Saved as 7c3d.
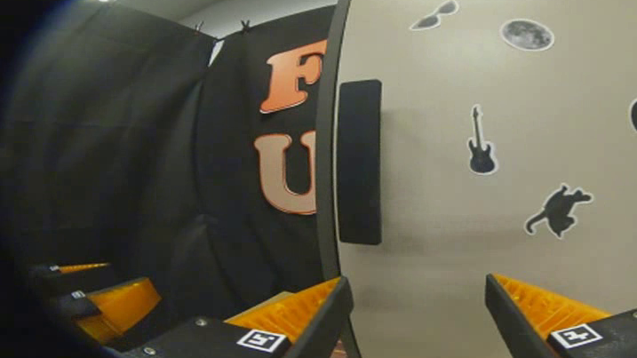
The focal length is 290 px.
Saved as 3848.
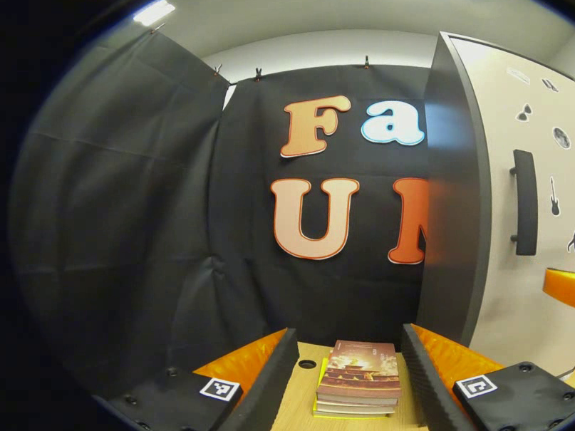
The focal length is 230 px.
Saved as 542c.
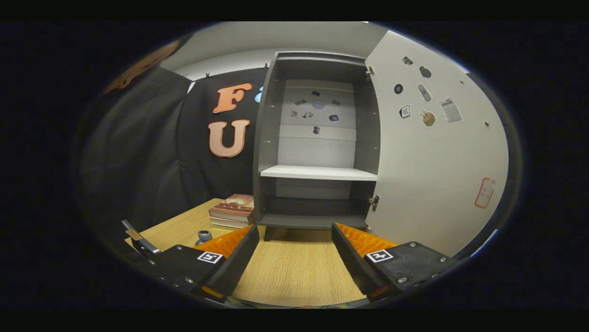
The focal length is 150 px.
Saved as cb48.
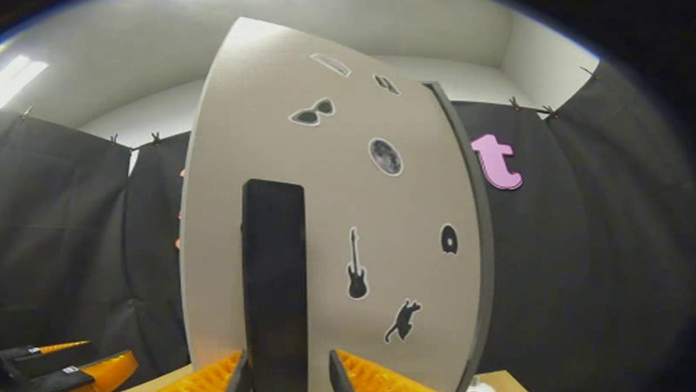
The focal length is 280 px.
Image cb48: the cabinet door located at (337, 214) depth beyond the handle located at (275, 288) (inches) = 2.5
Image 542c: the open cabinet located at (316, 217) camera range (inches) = 21.8
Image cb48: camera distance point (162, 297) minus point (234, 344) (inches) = 28.8
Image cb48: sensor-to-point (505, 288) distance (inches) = 32.5
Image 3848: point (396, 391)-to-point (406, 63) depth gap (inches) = 19.7
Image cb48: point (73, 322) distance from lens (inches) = 21.2
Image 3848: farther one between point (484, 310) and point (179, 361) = point (179, 361)
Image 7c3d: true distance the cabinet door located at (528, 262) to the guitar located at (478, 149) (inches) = 4.7
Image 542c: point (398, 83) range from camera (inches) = 10.5
